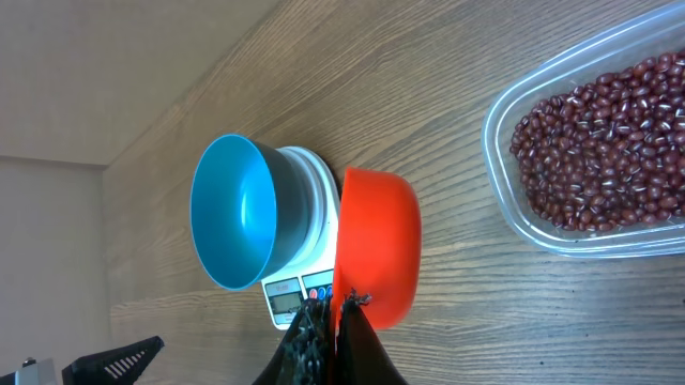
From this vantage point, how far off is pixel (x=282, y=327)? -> 18 in
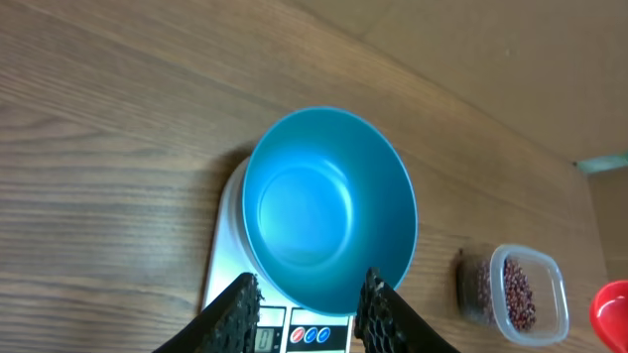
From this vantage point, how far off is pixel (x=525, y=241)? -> 23 in
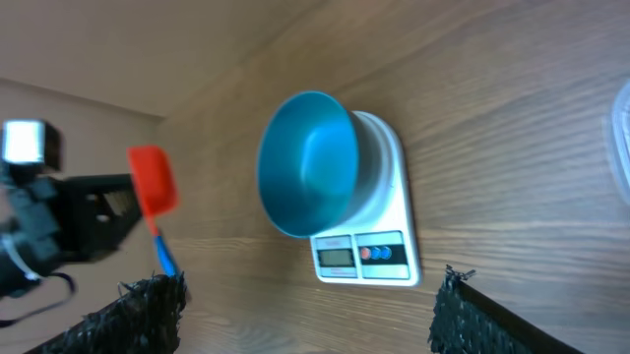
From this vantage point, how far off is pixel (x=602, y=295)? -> 10 in
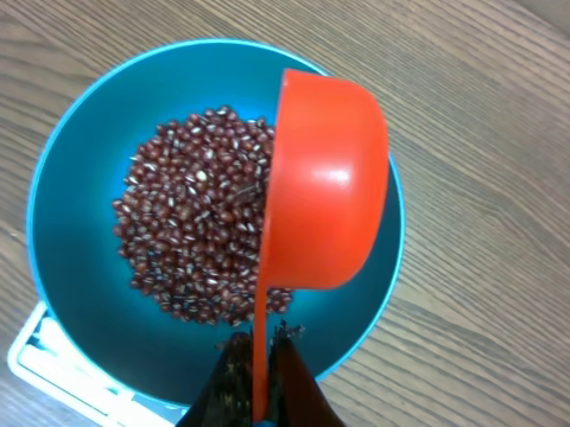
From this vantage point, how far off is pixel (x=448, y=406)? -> 11 in
